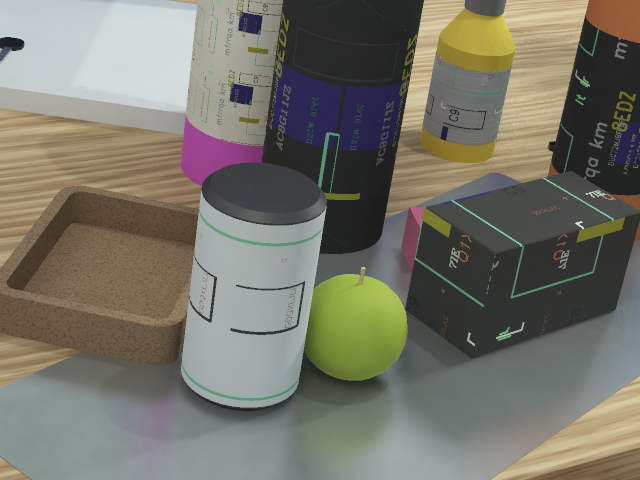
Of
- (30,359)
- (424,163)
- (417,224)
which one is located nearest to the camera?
(30,359)

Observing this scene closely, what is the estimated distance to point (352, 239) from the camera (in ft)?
3.243

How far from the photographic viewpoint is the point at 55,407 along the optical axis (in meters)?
0.796

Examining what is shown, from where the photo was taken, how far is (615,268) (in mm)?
950

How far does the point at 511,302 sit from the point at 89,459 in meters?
0.277

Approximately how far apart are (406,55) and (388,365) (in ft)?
0.694

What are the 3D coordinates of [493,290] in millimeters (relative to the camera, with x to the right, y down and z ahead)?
(101, 30, 878)

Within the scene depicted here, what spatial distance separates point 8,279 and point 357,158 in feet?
0.780

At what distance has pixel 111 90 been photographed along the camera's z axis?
1.132m

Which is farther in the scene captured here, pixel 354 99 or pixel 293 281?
pixel 354 99

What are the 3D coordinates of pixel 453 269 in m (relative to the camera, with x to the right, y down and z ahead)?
(0.079, 0.018, 0.893)

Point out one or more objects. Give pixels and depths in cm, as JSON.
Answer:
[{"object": "key", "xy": [9, 46], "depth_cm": 117.2}, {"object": "box", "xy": [520, 261], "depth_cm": 88.2}]

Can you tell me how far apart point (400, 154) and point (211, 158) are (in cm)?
17.4

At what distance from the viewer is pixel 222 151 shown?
103.1 cm

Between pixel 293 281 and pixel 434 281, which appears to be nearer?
pixel 293 281

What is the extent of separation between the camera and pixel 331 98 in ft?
3.070

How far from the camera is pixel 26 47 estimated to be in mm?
1183

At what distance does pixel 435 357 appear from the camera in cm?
89.3
